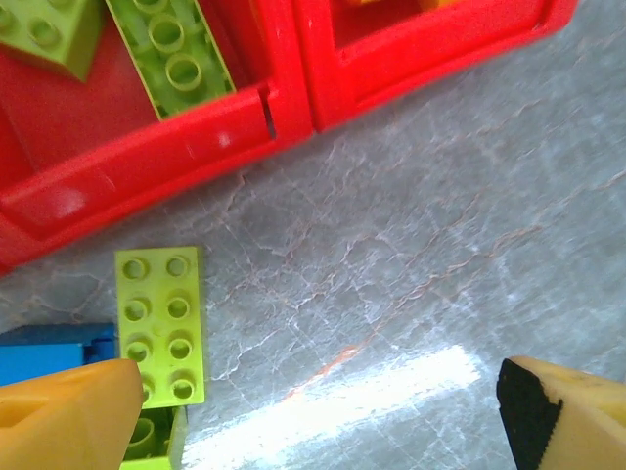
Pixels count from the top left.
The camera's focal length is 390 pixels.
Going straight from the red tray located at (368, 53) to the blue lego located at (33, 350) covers 6 in.
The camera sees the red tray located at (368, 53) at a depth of 5 in.
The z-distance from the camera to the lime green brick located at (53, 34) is 5 in.
